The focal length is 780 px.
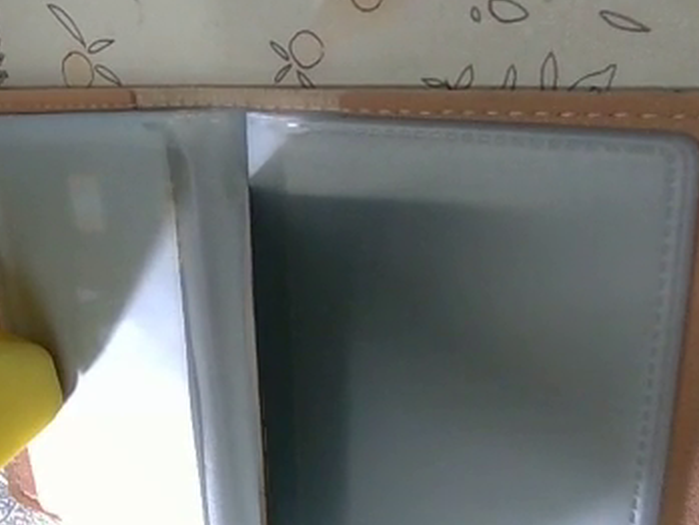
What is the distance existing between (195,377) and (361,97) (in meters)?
0.058

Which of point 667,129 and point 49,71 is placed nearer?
point 667,129

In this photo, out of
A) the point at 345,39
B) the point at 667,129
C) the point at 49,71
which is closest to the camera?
the point at 667,129

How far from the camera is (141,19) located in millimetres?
134

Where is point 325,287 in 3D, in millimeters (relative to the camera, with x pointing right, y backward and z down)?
(-4, -125, 4)

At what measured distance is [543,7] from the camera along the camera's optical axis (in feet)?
0.333

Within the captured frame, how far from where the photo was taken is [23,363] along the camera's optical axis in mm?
148

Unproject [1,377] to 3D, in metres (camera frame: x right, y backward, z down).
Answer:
(-0.067, -0.143, 0.022)

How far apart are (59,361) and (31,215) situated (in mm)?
32

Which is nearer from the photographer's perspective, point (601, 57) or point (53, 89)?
point (601, 57)

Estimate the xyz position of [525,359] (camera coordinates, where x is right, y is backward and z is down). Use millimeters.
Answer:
(24, -110, 13)

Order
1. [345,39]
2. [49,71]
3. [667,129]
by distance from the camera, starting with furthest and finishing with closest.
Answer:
[49,71] → [345,39] → [667,129]

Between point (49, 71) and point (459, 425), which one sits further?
point (49, 71)

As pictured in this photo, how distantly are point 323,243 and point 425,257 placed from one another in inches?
0.68

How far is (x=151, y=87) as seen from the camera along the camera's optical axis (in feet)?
0.448

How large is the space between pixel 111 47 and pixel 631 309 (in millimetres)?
98

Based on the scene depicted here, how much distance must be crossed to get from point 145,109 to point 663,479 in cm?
9.9

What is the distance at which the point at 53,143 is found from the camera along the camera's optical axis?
14.1 cm

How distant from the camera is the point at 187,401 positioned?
0.141 m

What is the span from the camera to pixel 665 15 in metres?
0.095

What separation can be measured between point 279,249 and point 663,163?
58mm

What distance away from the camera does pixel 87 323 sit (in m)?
0.151

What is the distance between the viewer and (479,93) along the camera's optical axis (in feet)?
0.351
